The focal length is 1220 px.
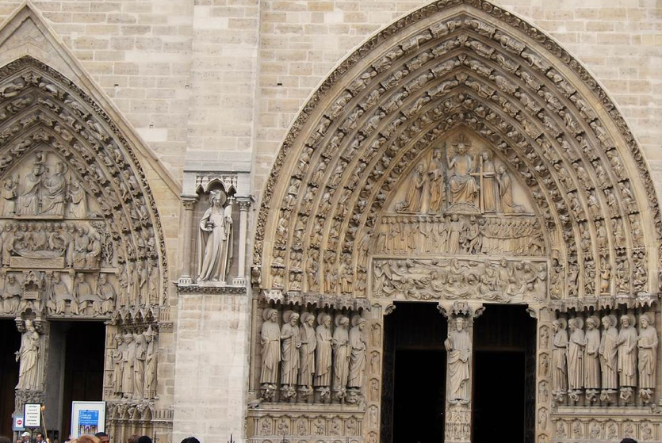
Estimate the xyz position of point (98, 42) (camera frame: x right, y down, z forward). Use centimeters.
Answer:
(-394, -305, 2121)

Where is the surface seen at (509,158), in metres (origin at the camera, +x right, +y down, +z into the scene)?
(3.23, -1.14, 21.94)

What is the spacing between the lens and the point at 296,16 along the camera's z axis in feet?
68.2

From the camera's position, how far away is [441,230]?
21.9 metres

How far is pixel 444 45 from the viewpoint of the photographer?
21.0 meters

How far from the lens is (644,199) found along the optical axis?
20008 millimetres

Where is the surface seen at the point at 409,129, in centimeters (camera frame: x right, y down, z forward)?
(140, -164, 2168)

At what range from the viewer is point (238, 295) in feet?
65.0

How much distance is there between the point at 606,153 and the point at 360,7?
486 centimetres

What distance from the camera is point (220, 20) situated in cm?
2061

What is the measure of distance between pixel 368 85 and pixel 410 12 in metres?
1.44

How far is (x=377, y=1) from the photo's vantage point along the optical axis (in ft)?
68.1

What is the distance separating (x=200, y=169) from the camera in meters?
20.2

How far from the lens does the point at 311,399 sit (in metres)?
20.8

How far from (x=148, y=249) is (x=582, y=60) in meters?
8.01

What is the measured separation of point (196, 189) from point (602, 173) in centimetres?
683

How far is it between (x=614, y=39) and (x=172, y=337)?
892 centimetres

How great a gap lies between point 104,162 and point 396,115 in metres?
5.14
